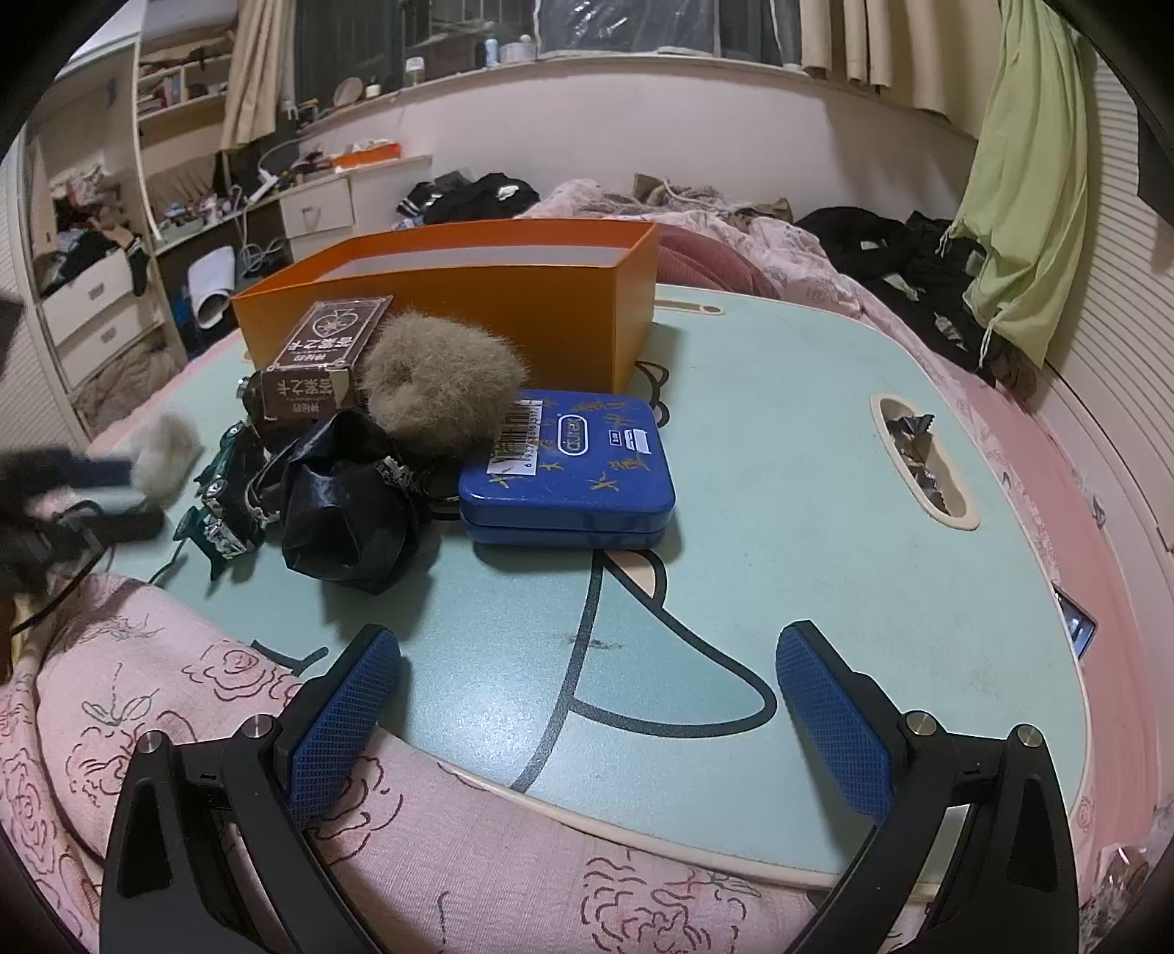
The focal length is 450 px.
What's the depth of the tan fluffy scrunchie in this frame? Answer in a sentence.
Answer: That's 0.127 m.
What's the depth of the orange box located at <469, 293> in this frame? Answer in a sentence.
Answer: That's 0.163 m.
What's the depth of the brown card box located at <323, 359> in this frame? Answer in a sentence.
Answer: That's 0.137 m.
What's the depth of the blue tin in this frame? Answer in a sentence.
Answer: That's 0.137 m.
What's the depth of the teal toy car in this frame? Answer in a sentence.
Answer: That's 0.124 m.
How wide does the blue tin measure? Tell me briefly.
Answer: Close to 0.063 m.
